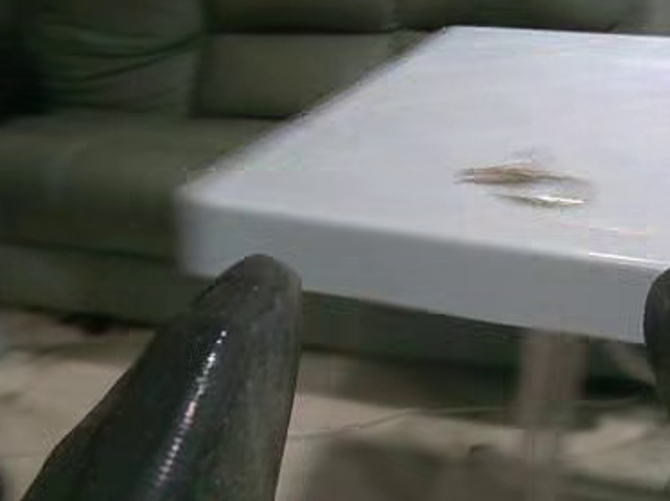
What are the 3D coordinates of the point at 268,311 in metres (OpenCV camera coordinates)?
(-0.007, 0.007, 0.085)

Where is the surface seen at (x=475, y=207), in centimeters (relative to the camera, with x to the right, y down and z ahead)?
(6.8, -2.1, 35.1)

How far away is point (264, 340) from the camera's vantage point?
8.1cm

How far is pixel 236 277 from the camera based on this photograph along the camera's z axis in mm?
92

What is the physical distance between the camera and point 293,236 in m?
0.342

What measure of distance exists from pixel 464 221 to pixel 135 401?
0.276 metres

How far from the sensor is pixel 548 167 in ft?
1.349

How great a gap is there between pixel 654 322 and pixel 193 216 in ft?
0.933

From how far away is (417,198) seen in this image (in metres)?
0.364

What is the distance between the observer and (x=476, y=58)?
0.767 m

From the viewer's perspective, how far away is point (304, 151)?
0.450 metres

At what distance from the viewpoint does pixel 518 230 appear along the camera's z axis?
12.57 inches

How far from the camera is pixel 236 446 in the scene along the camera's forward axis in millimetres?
70

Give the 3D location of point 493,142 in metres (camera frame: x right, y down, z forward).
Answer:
(0.102, -0.070, 0.463)

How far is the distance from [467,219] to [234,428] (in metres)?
0.275
